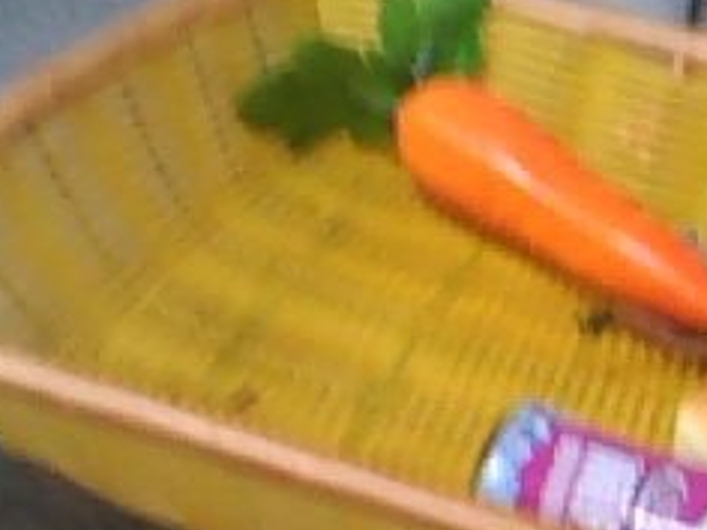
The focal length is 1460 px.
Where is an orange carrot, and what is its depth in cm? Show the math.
Position in the image: (477, 151)
Edges: (545, 258), (600, 175)
Apparent size = √((600 - 545)² + (258 - 175)²) = 100 px
Actual size ≈ 3.1 cm
Depth = focal length × actual size / apparent size = 1460 × 3.1 / 100 = 45.3 cm
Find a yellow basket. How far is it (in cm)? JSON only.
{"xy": [238, 330], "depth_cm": 41.6}
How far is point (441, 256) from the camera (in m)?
0.472
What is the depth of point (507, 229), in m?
0.471
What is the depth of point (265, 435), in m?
0.279
